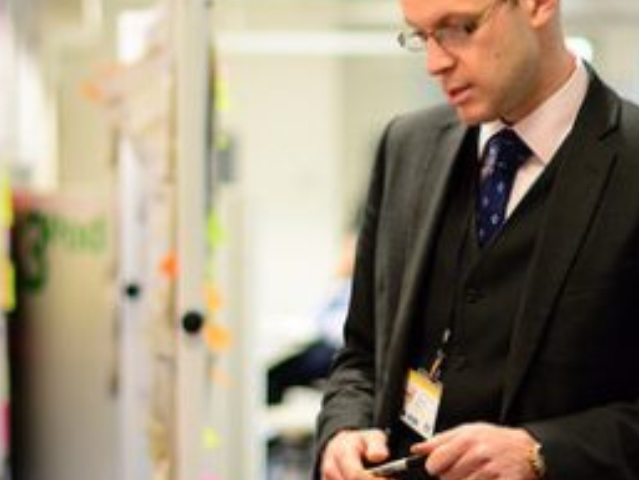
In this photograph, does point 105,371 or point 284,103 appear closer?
point 105,371

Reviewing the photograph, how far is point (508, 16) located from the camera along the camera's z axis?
6.99 ft

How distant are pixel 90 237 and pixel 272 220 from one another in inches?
296

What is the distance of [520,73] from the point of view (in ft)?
6.99

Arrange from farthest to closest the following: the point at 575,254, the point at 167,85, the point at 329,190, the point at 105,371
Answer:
the point at 329,190 > the point at 105,371 > the point at 167,85 > the point at 575,254

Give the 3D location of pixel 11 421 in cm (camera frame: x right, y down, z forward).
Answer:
(-99, 58, 619)

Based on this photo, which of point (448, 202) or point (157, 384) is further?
point (157, 384)

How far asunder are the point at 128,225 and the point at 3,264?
2.66ft

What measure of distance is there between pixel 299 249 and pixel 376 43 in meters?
2.31

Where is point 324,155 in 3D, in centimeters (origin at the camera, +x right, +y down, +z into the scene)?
(4, -61, 1371)

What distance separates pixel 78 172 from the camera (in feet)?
46.7

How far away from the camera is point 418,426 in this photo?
7.05 feet

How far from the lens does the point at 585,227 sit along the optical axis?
2.09m

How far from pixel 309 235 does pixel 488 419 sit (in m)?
11.6

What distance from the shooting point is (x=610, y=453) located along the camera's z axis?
79.3 inches

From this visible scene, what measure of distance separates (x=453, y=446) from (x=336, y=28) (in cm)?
1196

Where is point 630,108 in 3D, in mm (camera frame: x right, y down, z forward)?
(360, -153, 2195)

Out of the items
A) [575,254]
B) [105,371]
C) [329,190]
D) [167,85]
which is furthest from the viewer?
[329,190]

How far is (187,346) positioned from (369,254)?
148 centimetres

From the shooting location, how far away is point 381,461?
7.03ft

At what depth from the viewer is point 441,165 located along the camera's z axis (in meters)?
2.22

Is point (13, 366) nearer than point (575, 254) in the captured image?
No

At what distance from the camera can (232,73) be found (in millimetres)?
13831
